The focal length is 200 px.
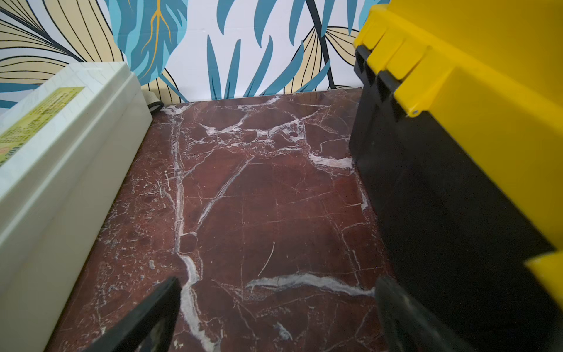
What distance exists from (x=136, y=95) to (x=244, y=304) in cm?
31.1

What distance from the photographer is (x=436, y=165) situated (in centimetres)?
10.7

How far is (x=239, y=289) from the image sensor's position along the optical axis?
17.7 cm

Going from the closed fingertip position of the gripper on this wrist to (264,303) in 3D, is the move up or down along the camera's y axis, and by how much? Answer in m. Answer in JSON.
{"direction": "down", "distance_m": 0.054}

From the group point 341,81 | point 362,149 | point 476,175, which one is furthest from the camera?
point 341,81

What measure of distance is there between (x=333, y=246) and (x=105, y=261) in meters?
0.228

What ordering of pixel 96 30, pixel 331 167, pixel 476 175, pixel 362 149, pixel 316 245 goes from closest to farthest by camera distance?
1. pixel 476 175
2. pixel 316 245
3. pixel 362 149
4. pixel 331 167
5. pixel 96 30

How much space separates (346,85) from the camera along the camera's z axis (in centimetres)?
45.6

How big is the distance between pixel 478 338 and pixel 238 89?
0.452 metres

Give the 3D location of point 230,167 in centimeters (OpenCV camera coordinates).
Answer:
(-6.4, -0.8, 27.4)

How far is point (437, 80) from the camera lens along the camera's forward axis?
0.104 metres

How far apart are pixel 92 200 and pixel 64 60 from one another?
1.046ft

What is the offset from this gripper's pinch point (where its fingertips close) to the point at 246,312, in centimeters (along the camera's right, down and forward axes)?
(-2.6, 5.8, 7.1)

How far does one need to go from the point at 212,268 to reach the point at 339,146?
0.745 ft

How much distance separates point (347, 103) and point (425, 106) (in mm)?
287

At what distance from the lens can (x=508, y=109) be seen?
75 millimetres

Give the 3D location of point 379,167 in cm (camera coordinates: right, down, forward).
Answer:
(10.2, -0.5, 19.6)

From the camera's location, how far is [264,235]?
0.210 metres

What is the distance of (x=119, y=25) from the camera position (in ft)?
1.086

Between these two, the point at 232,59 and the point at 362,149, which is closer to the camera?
the point at 362,149

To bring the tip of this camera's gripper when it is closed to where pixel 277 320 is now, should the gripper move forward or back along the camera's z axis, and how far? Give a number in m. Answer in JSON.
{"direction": "forward", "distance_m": 0.067}

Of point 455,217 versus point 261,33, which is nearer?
point 455,217

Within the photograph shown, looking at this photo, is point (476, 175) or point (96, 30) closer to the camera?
point (476, 175)

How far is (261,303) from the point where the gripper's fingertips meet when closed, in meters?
0.093

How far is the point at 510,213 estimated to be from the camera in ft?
0.240

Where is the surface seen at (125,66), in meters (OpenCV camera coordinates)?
(-0.215, -0.140, 0.279)

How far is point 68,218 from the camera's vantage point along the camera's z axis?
7.00 inches
